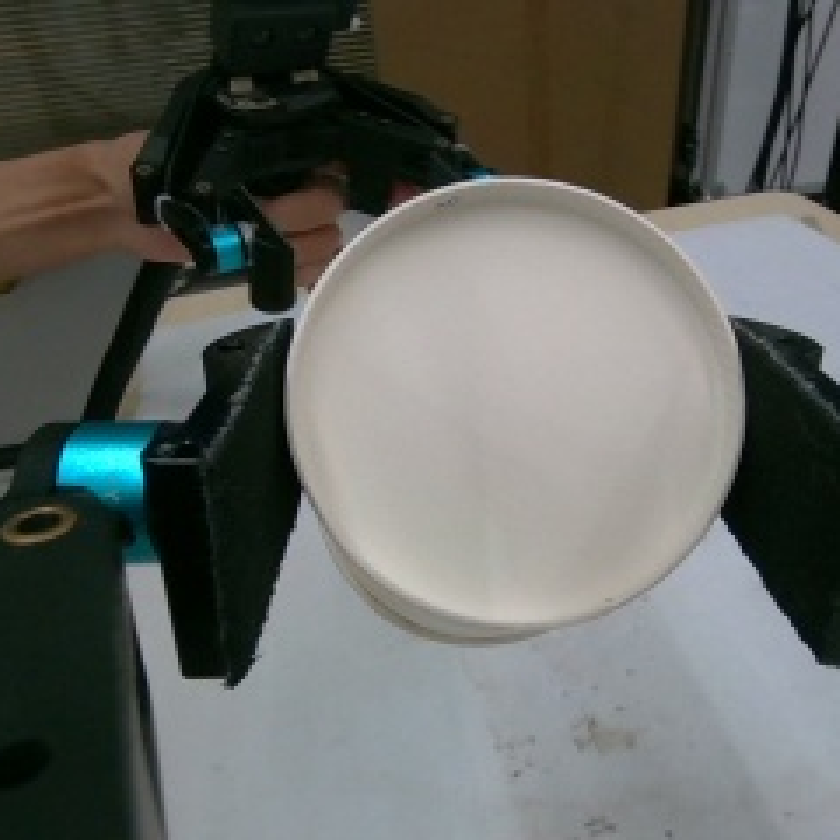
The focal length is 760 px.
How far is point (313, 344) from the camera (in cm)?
9.7
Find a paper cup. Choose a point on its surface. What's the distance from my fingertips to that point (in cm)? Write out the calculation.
Where the fingertips would meet: pixel (503, 463), depth ≈ 11.2 cm
Paper cup: pixel (512, 400), depth ≈ 9.8 cm
Ahead = object depth − fingertip depth = 9.8 − 11.2 = -1.4 cm
Right of the fingertips ≈ 0.0 cm
Down from the fingertips ≈ -0.9 cm
Straight-line distance = √(ahead² + right² + down²) = √((-1.4)² + 0.0² + (-0.9)²) = 1.7 cm
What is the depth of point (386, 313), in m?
0.099
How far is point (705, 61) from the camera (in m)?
2.053
